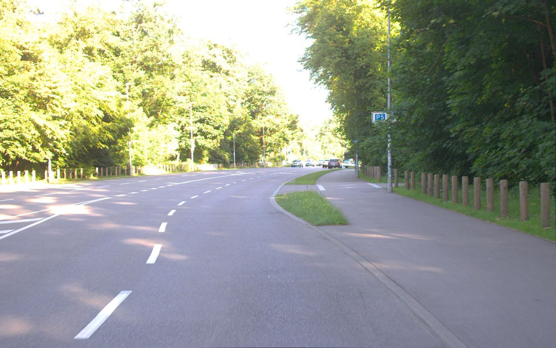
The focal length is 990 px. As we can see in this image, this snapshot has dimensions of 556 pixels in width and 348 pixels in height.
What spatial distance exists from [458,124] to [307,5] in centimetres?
3538

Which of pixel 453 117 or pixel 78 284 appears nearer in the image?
pixel 78 284

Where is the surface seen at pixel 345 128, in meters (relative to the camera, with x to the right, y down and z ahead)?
(5.20, -3.14, 74.48)

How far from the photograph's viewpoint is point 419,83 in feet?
121

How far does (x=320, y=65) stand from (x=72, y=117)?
57.3ft

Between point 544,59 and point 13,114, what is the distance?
3719 centimetres

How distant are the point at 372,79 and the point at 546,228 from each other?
43135 mm

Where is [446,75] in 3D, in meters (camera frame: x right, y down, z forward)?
(6.09, -3.35, 35.41)

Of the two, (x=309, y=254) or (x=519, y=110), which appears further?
(x=519, y=110)

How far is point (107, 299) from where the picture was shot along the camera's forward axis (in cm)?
1076

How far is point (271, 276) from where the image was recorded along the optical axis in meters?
12.7

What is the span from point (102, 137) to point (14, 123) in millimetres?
15938

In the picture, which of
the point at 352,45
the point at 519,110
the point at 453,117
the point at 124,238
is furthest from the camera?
the point at 352,45

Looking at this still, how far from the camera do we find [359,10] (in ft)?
202

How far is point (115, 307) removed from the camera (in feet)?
32.9

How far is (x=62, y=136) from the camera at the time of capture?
216 ft

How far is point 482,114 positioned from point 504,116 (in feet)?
5.35

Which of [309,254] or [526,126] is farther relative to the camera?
[526,126]

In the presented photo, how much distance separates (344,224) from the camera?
21422 millimetres

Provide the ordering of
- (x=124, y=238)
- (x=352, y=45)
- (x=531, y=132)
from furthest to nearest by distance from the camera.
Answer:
1. (x=352, y=45)
2. (x=531, y=132)
3. (x=124, y=238)

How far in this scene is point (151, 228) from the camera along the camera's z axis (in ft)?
67.7

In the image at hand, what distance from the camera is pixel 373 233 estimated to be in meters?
18.6

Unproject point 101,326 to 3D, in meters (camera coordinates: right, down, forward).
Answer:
(-1.59, 1.40, 9.00)
